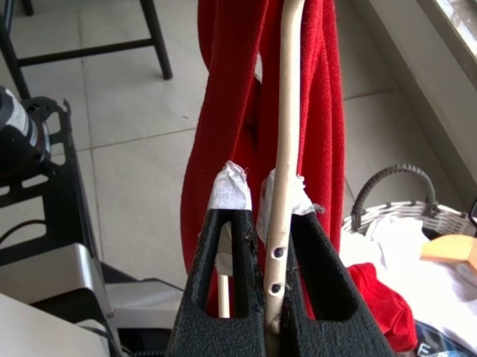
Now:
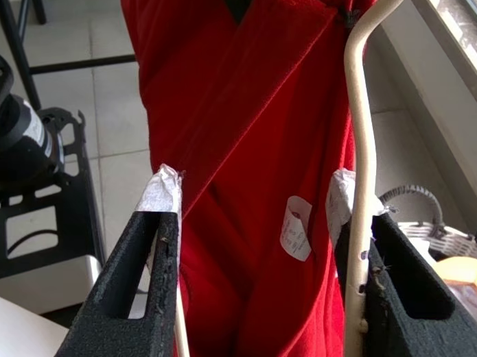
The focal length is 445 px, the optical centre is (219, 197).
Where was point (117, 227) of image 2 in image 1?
[111, 216]
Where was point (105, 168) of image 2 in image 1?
[97, 158]
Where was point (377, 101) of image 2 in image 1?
[369, 82]
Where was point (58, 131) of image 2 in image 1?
[43, 120]
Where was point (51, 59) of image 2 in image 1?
[39, 51]
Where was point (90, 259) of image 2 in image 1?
[79, 247]
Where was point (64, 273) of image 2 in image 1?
[53, 261]
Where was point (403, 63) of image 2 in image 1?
[395, 43]
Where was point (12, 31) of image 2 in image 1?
out of view
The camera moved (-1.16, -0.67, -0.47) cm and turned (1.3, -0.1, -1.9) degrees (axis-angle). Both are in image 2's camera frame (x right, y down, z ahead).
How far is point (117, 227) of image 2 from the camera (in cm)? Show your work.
Match in image 1: (111, 216)
Lens distortion: small
With the camera's turn undone = (111, 216) rotated by (-1.3, 0.1, 1.9) degrees = (111, 223)
Parallax in x = 111 - 117 = -6 px, too small to triangulate
Depth: about 109.6 cm
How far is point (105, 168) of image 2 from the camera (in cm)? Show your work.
Match in image 1: (97, 158)
Lens distortion: small
With the camera's turn undone = (97, 158) rotated by (-1.3, 0.1, 1.9) degrees = (99, 164)
Parallax in x = 99 - 105 = -6 px, too small to triangulate
Depth: about 117.9 cm
